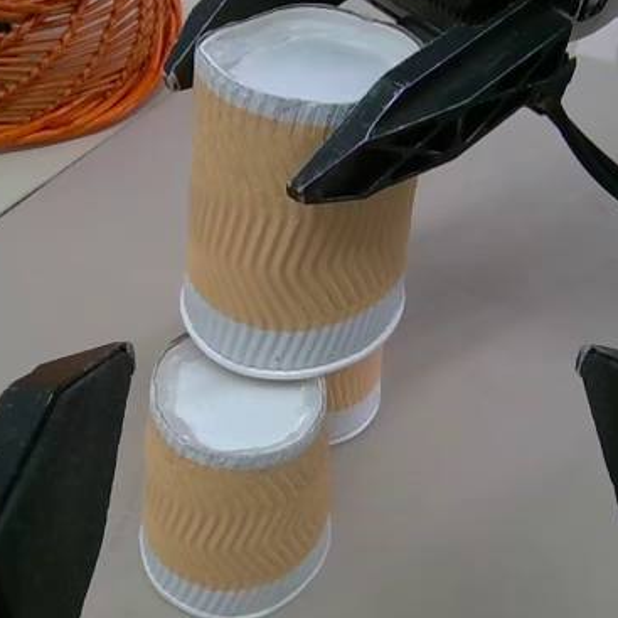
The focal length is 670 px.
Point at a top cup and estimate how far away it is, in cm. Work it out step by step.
Location: (293, 290)
Endpoints: (290, 378), (312, 8)
Span in the image = sqrt((312 - 290)^2 + (378 - 8)^2) = 371 px
Real span: about 9.7 cm
Distance = focal length * real span / span in the image = 670 * 9.7 / 371 = 17.5 cm
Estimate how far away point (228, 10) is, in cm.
17.2
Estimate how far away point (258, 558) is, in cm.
20.2
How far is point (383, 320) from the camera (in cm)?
19.3
